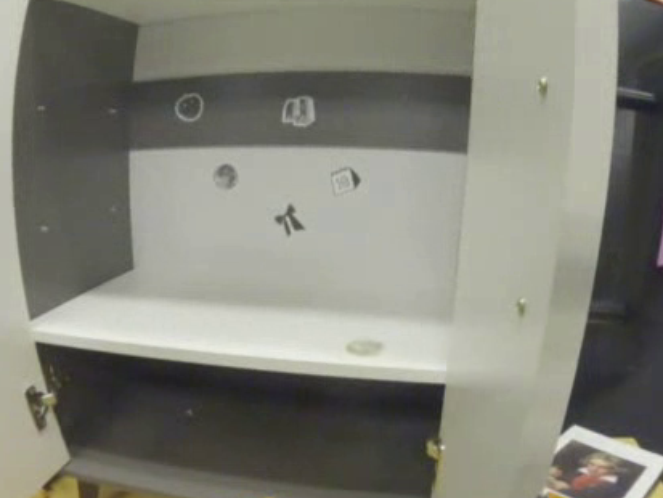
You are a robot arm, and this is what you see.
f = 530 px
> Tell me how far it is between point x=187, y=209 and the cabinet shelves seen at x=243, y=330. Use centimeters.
26 cm
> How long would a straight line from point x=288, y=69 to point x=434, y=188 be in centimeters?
26 cm
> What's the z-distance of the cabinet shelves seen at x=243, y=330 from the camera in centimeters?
54 cm
